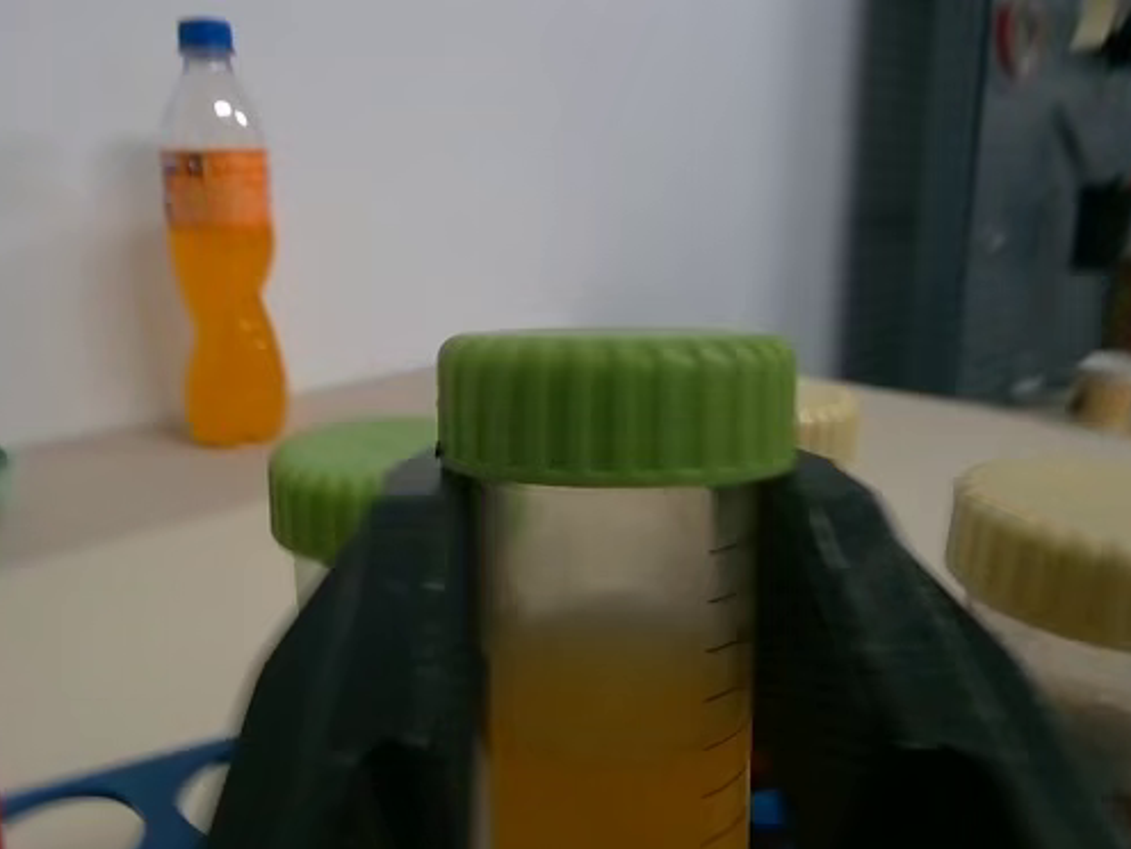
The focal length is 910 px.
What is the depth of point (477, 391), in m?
0.083
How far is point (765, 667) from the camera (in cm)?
8.8
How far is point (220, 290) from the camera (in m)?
0.537
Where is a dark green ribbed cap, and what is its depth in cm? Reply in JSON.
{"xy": [625, 409], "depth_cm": 7.7}
